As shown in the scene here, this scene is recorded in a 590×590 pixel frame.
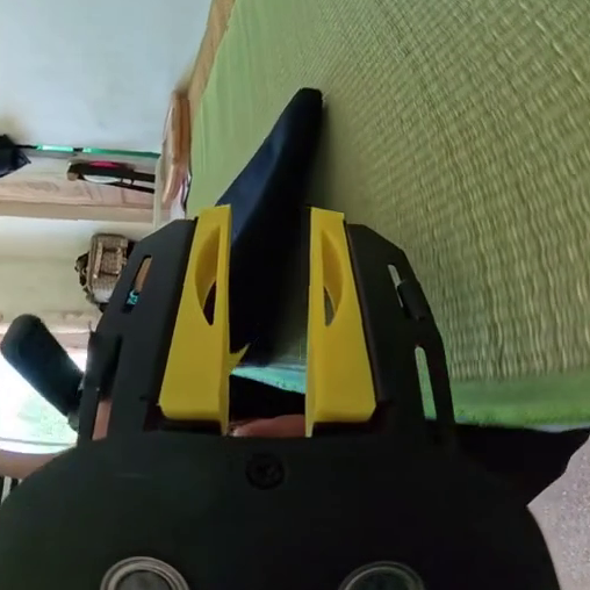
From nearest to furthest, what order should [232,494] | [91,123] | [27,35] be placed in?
[232,494] < [27,35] < [91,123]

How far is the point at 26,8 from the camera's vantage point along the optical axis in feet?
2.013

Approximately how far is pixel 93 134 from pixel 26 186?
1.024m

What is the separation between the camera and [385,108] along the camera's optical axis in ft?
0.785

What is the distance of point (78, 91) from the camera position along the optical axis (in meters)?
1.134

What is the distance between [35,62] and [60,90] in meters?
0.215

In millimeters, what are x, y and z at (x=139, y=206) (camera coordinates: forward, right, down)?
(2655, -1405, -760)

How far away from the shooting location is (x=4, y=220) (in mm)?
2321

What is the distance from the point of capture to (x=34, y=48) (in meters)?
0.803

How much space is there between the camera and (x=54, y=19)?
0.712 meters

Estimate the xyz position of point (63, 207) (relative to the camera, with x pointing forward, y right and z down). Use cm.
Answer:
(242.9, -211.6, -70.7)

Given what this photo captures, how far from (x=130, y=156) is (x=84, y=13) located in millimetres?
1049

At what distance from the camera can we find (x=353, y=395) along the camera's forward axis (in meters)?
0.071

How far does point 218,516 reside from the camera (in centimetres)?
4.6

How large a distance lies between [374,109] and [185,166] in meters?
1.186

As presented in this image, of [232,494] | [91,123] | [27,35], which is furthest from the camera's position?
[91,123]

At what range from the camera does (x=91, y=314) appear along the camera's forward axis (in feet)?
11.701

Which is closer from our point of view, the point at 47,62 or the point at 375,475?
the point at 375,475

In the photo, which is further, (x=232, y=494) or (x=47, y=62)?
(x=47, y=62)

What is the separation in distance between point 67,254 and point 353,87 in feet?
13.623

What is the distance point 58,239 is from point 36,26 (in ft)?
8.986

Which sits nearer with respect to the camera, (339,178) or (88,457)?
(88,457)

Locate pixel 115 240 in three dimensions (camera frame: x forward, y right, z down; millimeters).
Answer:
(2943, -1805, -482)
